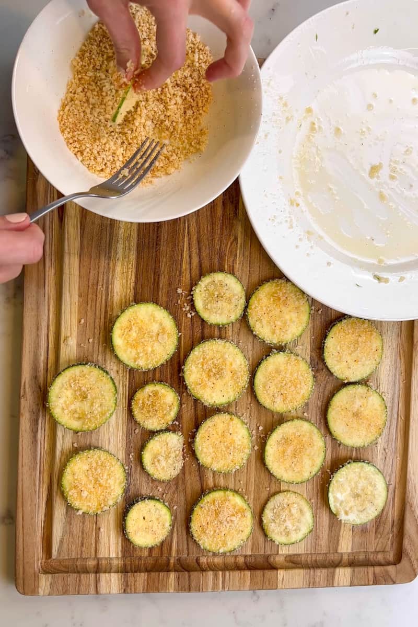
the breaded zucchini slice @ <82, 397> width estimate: 5.9 cm
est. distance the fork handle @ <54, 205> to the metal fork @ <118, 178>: 5.6 cm
